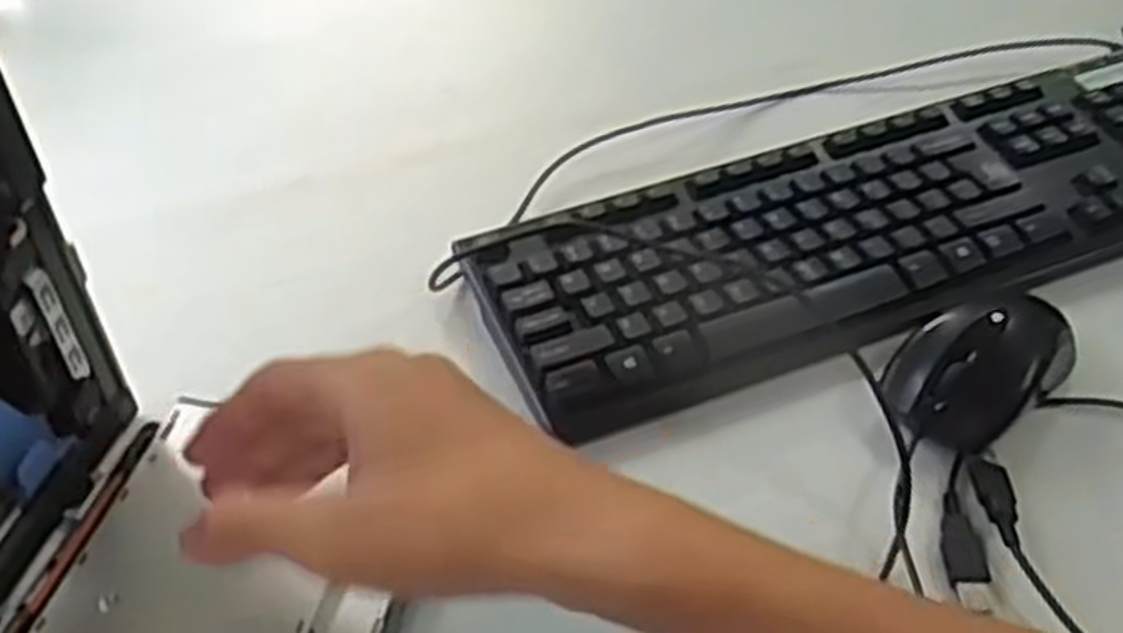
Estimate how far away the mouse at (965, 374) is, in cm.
52.5
